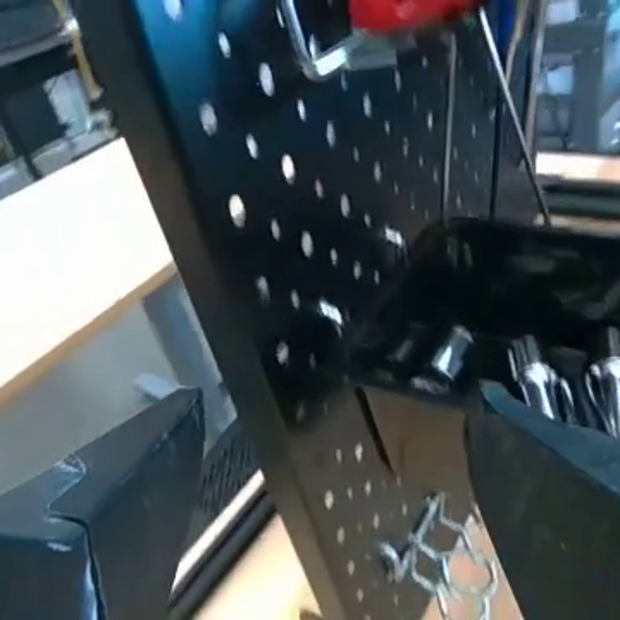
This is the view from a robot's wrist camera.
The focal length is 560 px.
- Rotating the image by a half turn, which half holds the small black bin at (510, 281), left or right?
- Left.
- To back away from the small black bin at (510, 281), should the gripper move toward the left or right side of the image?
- Left.
